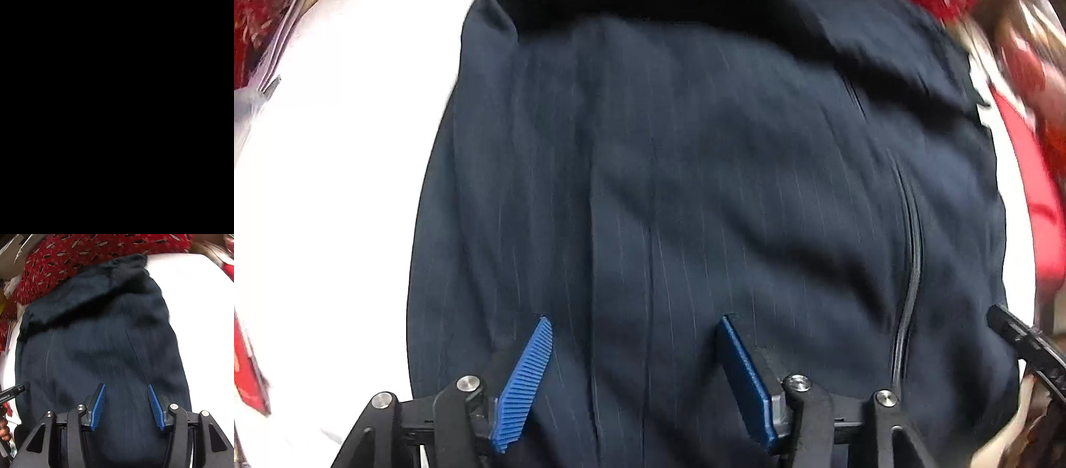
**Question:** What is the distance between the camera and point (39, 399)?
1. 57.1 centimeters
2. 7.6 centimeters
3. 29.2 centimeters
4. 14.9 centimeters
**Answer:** 4

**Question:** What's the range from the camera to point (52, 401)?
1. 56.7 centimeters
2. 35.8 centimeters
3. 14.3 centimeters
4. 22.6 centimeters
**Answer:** 3

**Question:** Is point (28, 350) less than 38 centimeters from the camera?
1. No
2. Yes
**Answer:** 2

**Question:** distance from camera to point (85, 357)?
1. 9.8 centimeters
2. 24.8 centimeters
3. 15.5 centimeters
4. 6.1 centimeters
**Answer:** 3

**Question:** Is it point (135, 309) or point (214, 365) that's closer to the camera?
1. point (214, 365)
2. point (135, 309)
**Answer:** 1

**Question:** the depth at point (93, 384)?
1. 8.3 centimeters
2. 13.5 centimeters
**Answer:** 2

